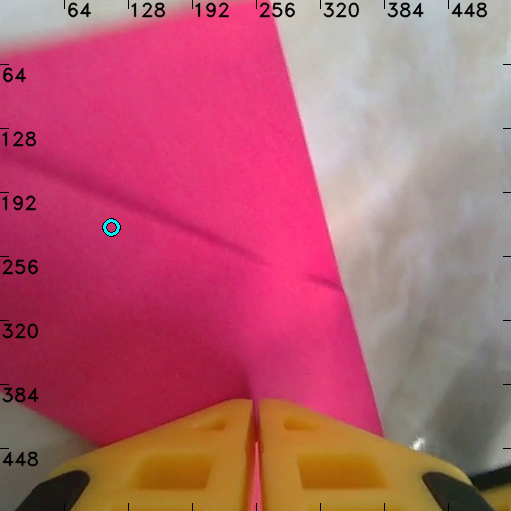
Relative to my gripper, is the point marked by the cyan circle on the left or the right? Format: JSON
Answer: {"value": "left"}
